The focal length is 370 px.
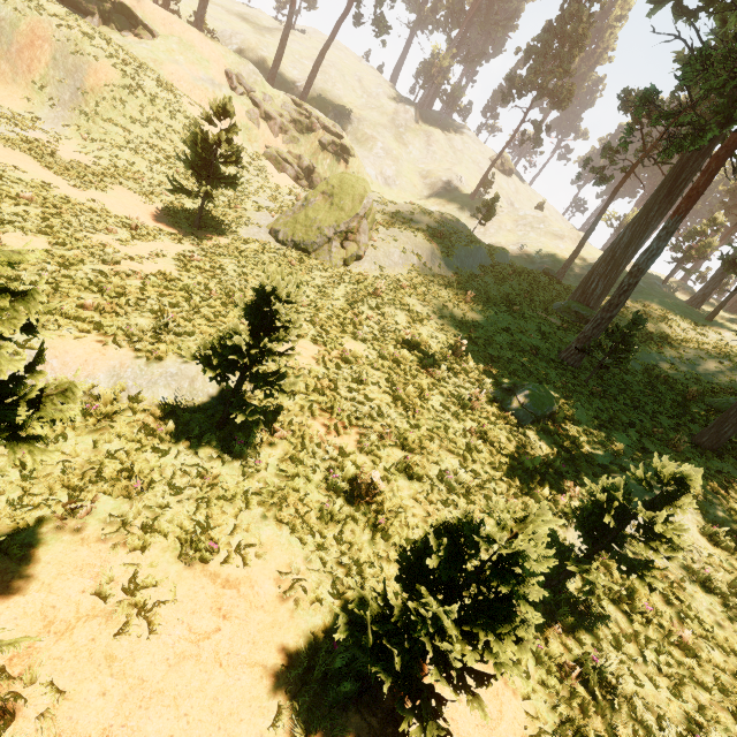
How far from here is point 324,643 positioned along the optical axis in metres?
5.01

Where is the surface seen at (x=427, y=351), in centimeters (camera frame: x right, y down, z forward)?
(222, -63, 1380)

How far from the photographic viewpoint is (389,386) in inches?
434

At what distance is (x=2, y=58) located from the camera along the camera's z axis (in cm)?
2144

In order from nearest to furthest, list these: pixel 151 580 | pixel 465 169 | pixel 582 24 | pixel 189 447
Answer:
1. pixel 151 580
2. pixel 189 447
3. pixel 582 24
4. pixel 465 169

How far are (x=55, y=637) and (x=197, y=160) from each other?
2022 cm

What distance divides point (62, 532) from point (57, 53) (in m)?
31.0

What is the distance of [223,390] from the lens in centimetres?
841

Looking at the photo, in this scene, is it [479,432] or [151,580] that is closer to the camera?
[151,580]

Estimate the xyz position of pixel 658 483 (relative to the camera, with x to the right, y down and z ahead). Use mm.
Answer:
(5038, 1993, 6410)

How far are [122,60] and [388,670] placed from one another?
34.5m

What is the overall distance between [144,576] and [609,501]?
7.60 meters

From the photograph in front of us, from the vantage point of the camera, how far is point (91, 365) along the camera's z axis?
758cm

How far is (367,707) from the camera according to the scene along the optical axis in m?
4.78

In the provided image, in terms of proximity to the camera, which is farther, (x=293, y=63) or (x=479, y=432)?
(x=293, y=63)

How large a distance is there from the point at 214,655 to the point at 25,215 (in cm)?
1503

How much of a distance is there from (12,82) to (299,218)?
64.0 feet

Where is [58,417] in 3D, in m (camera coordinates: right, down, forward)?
(-2.80, 0.44, 3.33)

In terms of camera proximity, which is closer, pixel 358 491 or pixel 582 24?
pixel 358 491

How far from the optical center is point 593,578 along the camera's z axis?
604cm

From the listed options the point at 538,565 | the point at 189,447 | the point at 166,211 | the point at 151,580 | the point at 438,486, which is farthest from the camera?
the point at 166,211

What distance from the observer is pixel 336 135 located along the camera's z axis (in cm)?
4241

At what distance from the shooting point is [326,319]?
1346cm
